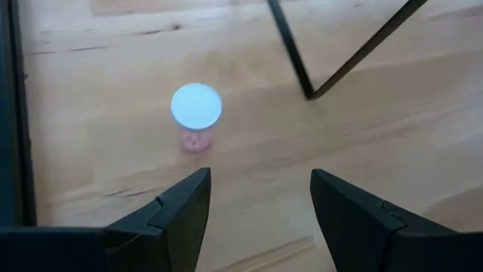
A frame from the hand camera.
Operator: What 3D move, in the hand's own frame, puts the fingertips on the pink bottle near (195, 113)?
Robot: left 3.4 centimetres; up 2.4 centimetres; forward 2.5 centimetres
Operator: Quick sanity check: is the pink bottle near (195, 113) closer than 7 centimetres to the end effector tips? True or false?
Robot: true
